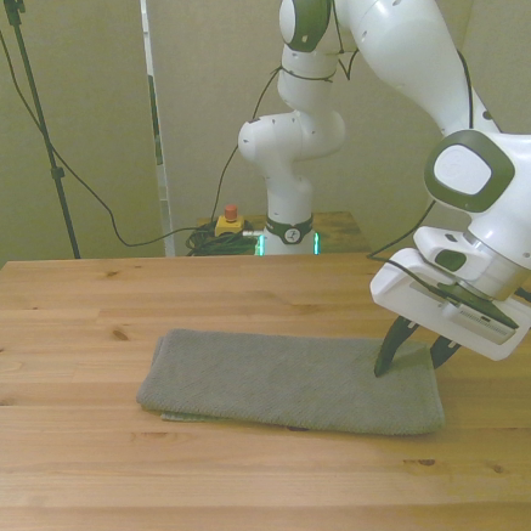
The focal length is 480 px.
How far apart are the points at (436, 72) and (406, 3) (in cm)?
9.7
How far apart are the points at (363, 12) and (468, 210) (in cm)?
31.8
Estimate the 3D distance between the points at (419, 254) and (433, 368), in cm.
16.9
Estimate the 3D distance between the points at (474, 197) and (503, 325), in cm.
16.9
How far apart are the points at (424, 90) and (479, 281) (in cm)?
30.2
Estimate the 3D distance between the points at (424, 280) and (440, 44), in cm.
31.7
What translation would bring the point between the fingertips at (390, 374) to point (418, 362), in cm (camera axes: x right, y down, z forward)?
3.5, -1.8, -0.9
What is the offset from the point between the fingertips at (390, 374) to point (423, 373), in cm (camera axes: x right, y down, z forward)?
3.7, -0.5, -2.0
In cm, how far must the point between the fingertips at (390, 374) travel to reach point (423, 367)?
4.5
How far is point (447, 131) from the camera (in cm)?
68.5
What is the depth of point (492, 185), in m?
0.52
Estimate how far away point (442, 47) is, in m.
0.63
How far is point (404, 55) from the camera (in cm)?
63.5
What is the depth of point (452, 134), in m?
0.57
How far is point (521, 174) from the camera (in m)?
0.51
